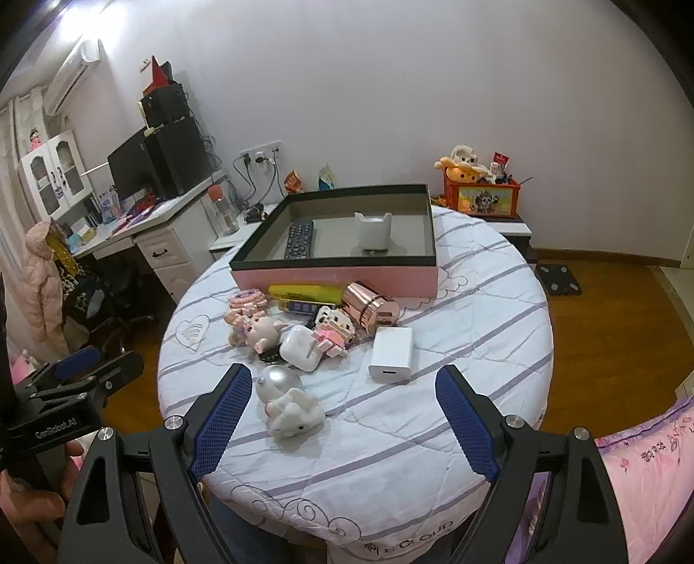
Input: Tell which is farther away: point 261,164 or point 371,275.
Output: Point 261,164.
Input: Please determine how far apart point 261,164 and point 340,172 are.
Output: Approx. 42.1 centimetres.
Input: how far away is point 504,304 from the camera in this shot
Output: Approx. 28.1 centimetres.
Input: Would you say point 144,187 lies more than 300 centimetres from where the camera is?
Output: No.
